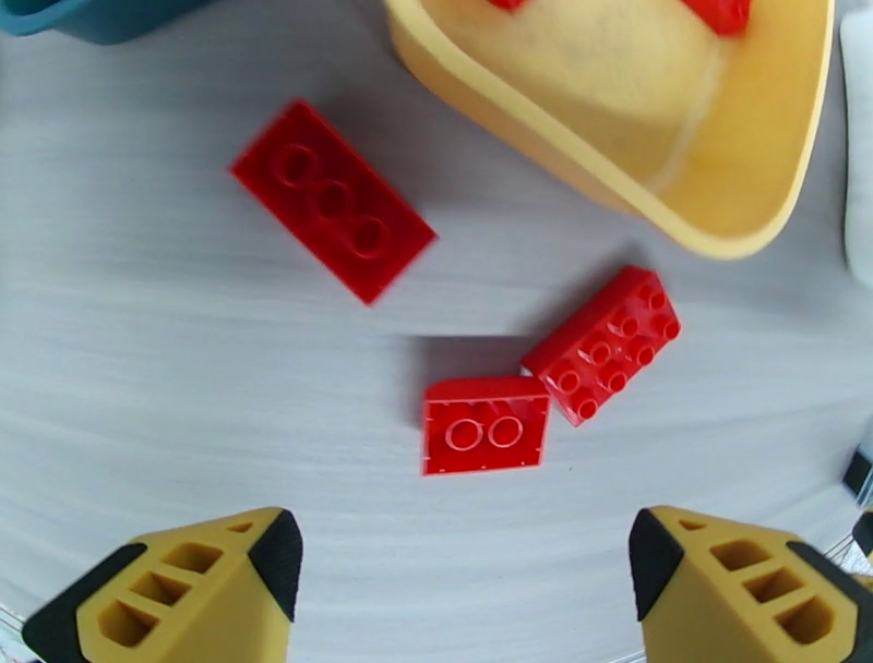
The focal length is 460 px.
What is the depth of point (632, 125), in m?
0.167
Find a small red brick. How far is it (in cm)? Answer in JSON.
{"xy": [485, 426], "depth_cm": 16.3}
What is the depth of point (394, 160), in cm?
15.4
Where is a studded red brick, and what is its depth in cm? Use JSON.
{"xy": [607, 345], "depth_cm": 16.7}
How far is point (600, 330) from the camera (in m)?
0.168
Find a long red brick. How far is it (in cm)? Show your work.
Position in the image: (333, 202)
Opposite edges: (296, 239), (369, 165)
Apparent size = √((369 − 296)² + (239 − 165)²) = 104 px
True size ≈ 3.1 cm
Distance from the camera = focal length × true size / apparent size = 460 × 3.1 / 104 = 13.7 cm
